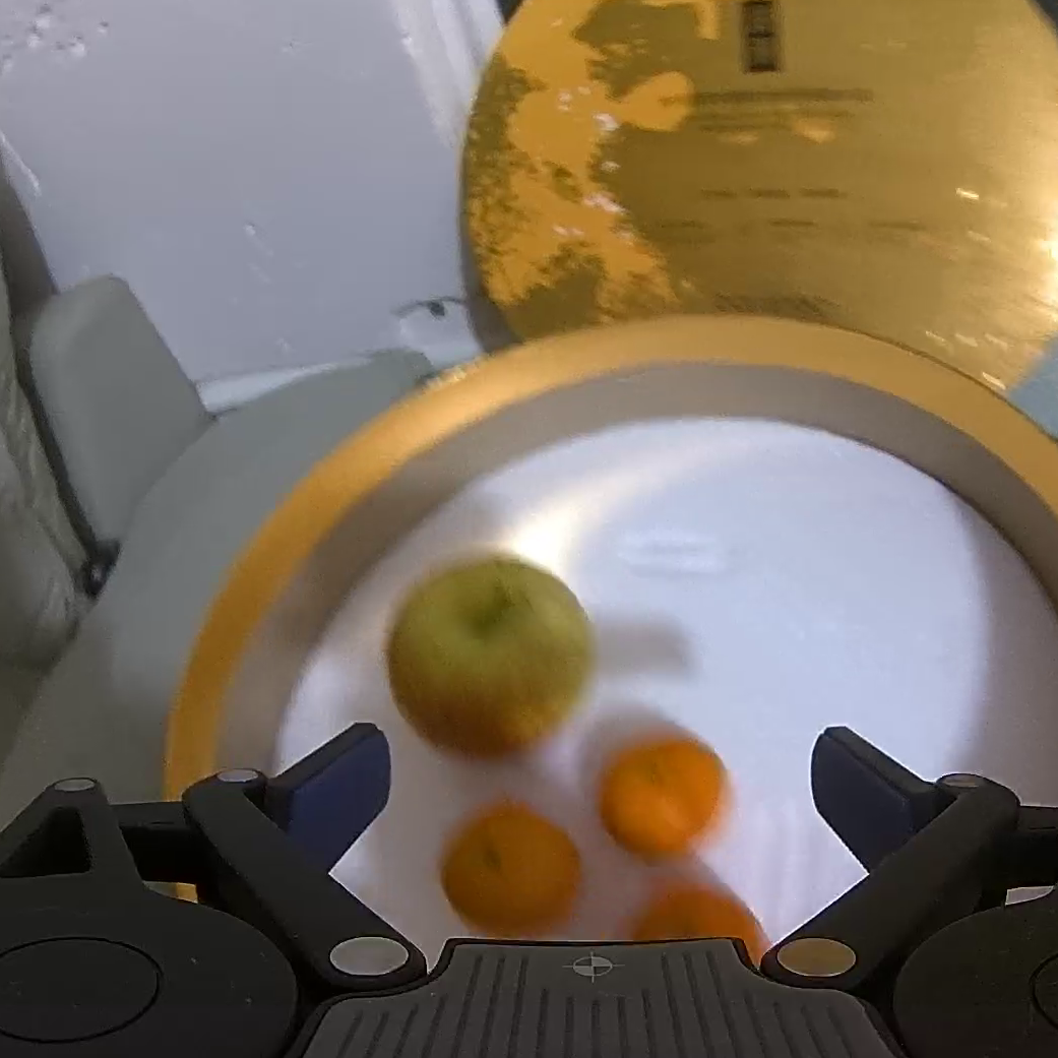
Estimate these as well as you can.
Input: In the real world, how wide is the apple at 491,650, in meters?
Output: That'd be about 0.074m.
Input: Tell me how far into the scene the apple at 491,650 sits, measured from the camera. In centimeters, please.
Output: Approximately 25.4cm.
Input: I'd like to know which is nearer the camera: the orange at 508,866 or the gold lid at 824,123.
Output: Pretty sure it's the orange.
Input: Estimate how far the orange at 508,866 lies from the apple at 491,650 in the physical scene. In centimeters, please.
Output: Looks like 7.2cm.
